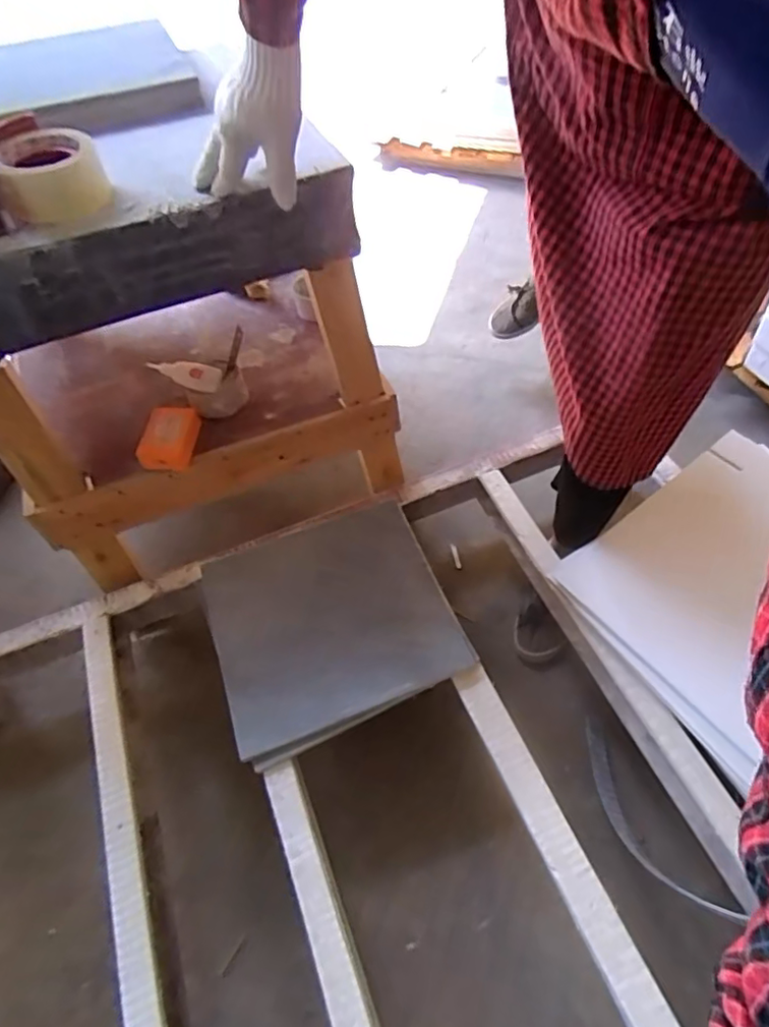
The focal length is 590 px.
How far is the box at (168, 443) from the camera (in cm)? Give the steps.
Opposite edges: (139, 440), (197, 439)
Physical span: about 8.0 cm
Span in pixels = sqrt((197 - 139)^2 + (440 - 439)^2) = 58 px
Depth = focal length * physical span / span in pixels = 590 * 8.0 / 58 = 81.4 cm
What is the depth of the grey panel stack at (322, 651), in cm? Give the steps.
Opposite edges: (222, 682), (435, 577)
Physical span: about 32.6 cm
Span in pixels = sqrt((435 - 222)^2 + (682 - 577)^2) = 237 px
Depth = focal length * physical span / span in pixels = 590 * 32.6 / 237 = 81.2 cm
